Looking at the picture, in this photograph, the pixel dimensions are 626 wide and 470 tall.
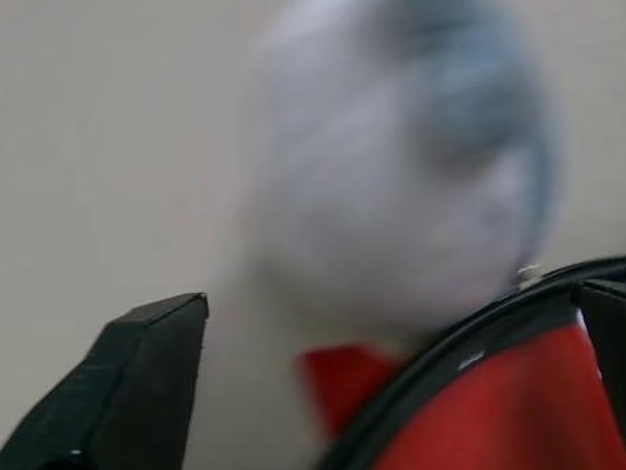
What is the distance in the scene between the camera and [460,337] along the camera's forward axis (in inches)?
5.48

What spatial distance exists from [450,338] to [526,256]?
3.1 centimetres

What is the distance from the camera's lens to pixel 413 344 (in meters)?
0.149

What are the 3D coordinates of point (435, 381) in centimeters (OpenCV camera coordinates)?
(3.1, 3.7, 13.6)

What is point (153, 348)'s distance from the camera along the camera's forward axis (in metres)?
0.077

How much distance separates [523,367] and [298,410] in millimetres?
59

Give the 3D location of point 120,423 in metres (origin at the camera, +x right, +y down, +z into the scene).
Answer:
(-0.023, 0.023, 0.066)

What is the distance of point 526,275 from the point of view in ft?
0.473

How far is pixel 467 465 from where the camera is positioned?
123mm

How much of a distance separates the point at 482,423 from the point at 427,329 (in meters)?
0.031

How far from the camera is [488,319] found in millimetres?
139

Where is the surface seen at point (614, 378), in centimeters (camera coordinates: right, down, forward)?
(5.2, 2.5, 9.0)

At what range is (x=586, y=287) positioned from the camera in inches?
4.07

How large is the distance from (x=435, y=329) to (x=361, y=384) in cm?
2.5

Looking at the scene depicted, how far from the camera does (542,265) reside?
0.144 m

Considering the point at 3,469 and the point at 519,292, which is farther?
the point at 519,292

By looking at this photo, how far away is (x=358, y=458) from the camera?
5.18 inches

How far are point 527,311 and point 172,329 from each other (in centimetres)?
9.2

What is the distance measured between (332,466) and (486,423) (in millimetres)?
39
